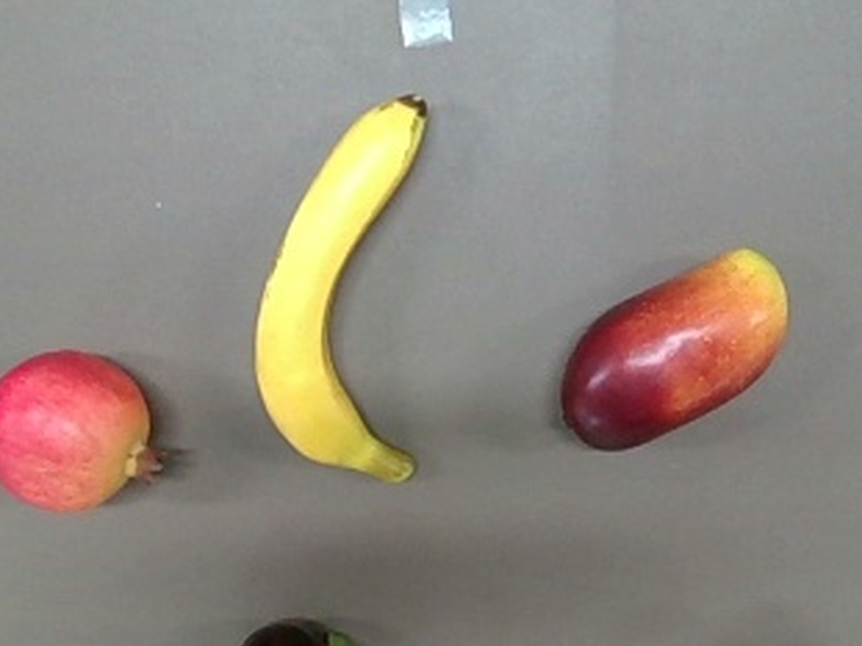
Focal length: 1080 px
If the picture were rotated 270 degrees clockwise, would the yellow banana @ (309, 400) appear below or above the oblong red-yellow fruit @ (683, 345)?
below
If the arm picks up the oblong red-yellow fruit @ (683, 345) and sets it down on the yellow banana @ (309, 400), is its sideways motion in the image leftward?
yes
